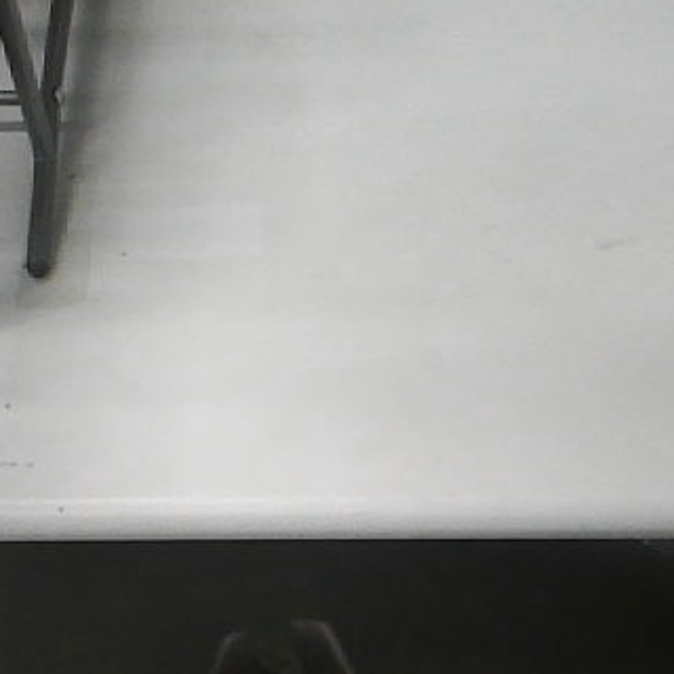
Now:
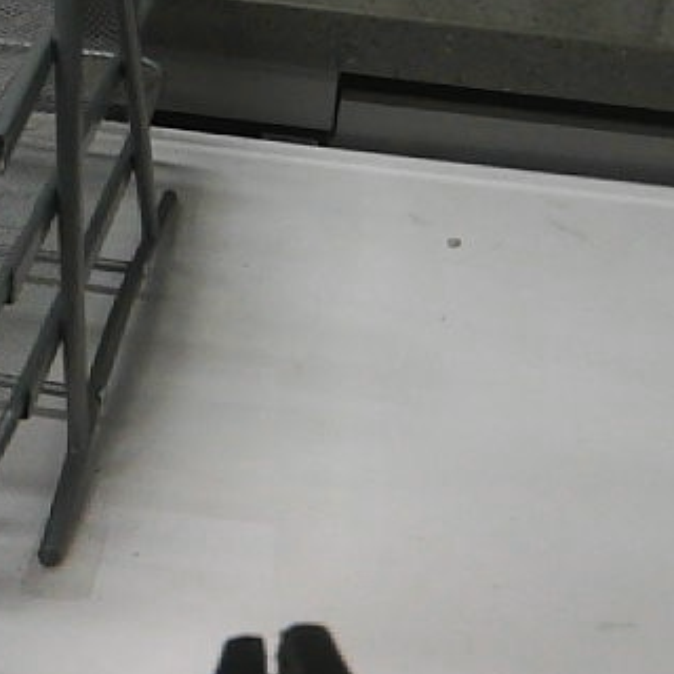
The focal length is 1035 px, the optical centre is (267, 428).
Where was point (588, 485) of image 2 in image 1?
[580, 109]
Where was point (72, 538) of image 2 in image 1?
[57, 247]
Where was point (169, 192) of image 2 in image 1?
out of view
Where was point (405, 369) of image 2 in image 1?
[377, 19]
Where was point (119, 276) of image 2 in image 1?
out of view
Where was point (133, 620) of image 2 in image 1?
[132, 315]
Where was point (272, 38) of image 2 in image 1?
out of view
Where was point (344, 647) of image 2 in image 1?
[343, 309]
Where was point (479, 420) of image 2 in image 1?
[460, 60]
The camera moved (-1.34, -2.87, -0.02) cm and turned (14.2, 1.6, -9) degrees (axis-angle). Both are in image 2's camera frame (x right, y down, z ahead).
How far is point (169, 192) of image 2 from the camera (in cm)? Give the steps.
In image 1: out of view, so can't triangulate
Estimated depth ≈ 63.4 cm
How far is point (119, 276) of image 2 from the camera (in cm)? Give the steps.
In image 1: out of view, so can't triangulate
Estimated depth ≈ 58.2 cm
